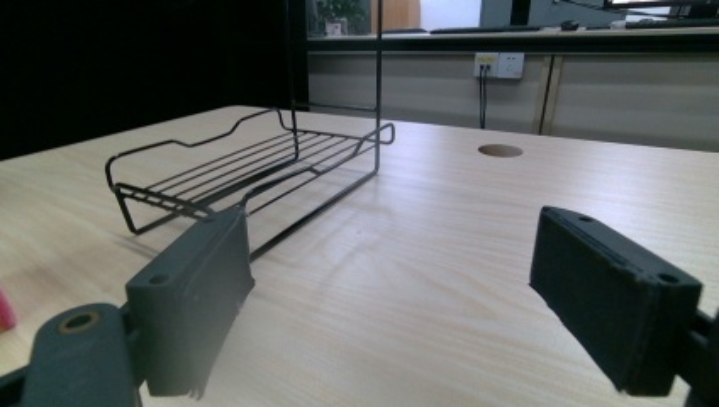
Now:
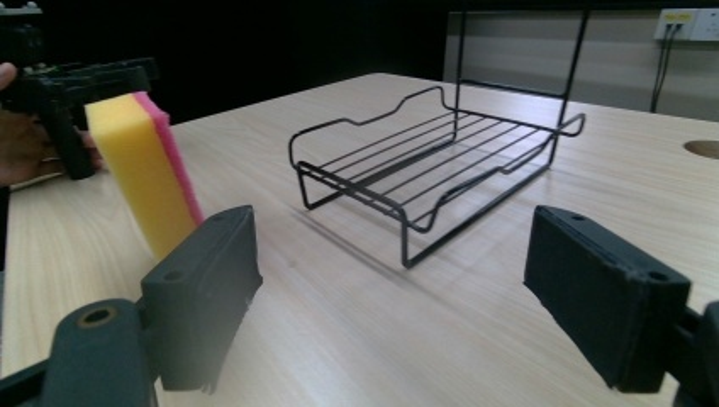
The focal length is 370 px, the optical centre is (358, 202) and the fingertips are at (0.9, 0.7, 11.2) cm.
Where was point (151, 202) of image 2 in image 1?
out of view
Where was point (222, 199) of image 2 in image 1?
[30, 237]
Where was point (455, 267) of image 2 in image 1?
[279, 265]
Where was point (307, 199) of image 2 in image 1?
[133, 224]
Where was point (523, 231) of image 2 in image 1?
[347, 227]
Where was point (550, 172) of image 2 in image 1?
[376, 177]
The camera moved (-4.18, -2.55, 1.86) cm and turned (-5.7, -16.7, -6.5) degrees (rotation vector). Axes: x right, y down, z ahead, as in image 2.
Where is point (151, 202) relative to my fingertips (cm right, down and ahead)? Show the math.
Same point in image 1: out of view, so can't triangulate
Depth ≈ 17.9 cm
Right of the camera = (x - centre x) * depth / focal length = (151 - 358) * 17.9 / 370 = -10.0 cm
Down from the camera = (y - centre y) * depth / focal length = (202 - 202) * 17.9 / 370 = 0.0 cm
From the fingertips = (right, down, depth) - fingertips = (-10.0, 0.0, 17.9) - (0.9, 0.7, 11.2) = (-10.9, -0.7, 6.7) cm
Is that point where the fingertips would close? no
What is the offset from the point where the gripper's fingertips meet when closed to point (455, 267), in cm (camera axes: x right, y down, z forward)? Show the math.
Same point in image 1: (279, 265)
Lens distortion: small
With the camera's turn undone = (279, 265) rotated by (5.7, 16.7, 6.5) degrees = (384, 224)
Shift in x = 384 - 455 = -71 px
Pixels from centre = 384 - 358 = 26 px
Depth = (focal length * move right - pixels from centre * move ahead) / shift = (370 * (-4.18) - 26 * 1.86) / (-71) = (-1546.6 - 48.36) / (-71) = -1594.96 / (-71) = 22.5 cm
Right of the camera = (x - centre x) * depth / focal length = (455 - 358) * 22.5 / 370 = 5.9 cm
Down from the camera = (y - centre y) * depth / focal length = (267 - 202) * 22.5 / 370 = 4.0 cm
From the fingertips = (right, down, depth) - fingertips = (5.9, 4.0, 22.5) - (0.9, 0.7, 11.2) = (5.0, 3.3, 11.3) cm
Is that point where the fingertips would close? no
